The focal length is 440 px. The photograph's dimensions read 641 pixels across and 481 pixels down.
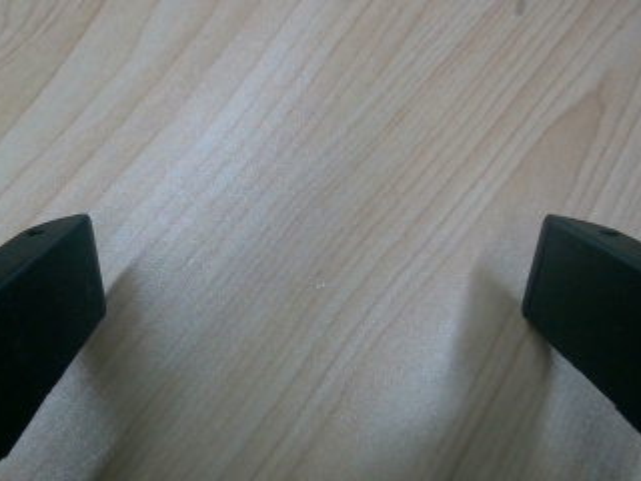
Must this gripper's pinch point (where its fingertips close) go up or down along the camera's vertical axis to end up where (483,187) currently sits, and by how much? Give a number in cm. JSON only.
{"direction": "up", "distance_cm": 1.9}

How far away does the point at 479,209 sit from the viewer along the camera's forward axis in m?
0.107

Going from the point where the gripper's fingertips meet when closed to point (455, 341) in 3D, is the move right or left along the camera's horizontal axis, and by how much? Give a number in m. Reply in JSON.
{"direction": "right", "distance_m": 0.028}

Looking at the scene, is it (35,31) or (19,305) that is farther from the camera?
(35,31)

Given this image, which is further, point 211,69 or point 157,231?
point 211,69

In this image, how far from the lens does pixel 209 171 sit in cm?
10.5

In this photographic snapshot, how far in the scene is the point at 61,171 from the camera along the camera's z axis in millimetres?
101

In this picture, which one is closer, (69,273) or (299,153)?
(69,273)

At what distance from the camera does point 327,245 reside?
100mm

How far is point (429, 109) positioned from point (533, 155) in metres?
0.029

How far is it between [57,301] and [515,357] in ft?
0.292

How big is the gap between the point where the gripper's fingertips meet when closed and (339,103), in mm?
43

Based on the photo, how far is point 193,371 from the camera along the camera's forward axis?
0.086 metres

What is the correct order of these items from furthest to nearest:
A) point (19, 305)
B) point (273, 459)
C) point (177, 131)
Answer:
point (177, 131), point (273, 459), point (19, 305)

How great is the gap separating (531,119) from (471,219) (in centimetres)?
3.6

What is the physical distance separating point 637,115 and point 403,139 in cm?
6.6

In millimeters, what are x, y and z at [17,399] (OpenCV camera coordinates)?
(-42, 22, 57)

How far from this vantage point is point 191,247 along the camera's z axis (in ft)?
0.317

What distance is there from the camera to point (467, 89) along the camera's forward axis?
121 mm

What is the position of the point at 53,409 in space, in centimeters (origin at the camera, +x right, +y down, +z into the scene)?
(-5.3, 3.4, 8.1)

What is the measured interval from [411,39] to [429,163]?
4.2 centimetres

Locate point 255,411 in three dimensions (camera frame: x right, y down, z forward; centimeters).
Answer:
(-1.3, 3.4, 8.5)

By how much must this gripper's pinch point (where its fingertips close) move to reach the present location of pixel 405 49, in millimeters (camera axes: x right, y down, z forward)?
(23, -61, 13)

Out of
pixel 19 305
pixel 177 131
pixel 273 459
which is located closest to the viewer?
pixel 19 305

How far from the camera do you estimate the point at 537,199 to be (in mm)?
110

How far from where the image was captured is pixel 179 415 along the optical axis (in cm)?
8.3
